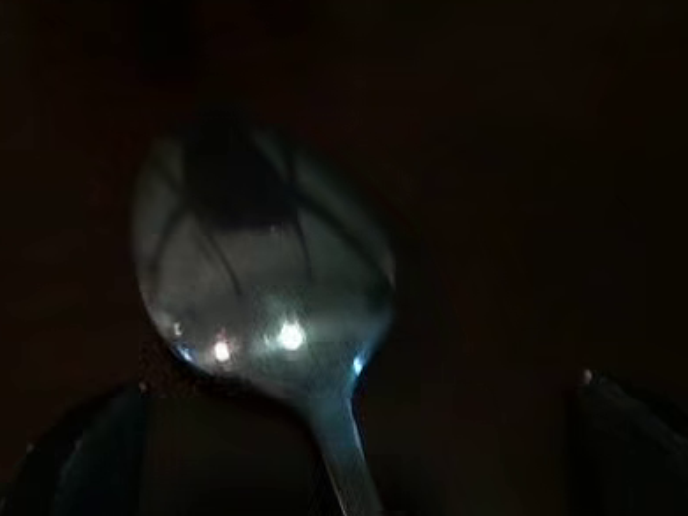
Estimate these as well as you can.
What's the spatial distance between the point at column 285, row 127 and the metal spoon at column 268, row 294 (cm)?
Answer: 3.9 cm
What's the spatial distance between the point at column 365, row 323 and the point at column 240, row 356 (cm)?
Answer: 1.9 cm
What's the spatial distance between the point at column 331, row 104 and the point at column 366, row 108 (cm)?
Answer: 0.7 cm
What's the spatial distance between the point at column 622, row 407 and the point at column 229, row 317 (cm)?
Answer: 5.5 cm
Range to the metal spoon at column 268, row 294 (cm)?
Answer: 10.6 cm
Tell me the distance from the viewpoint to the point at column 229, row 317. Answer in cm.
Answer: 10.6 cm
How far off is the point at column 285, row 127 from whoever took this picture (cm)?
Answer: 13.2 cm
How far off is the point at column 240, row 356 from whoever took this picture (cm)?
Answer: 10.3 cm
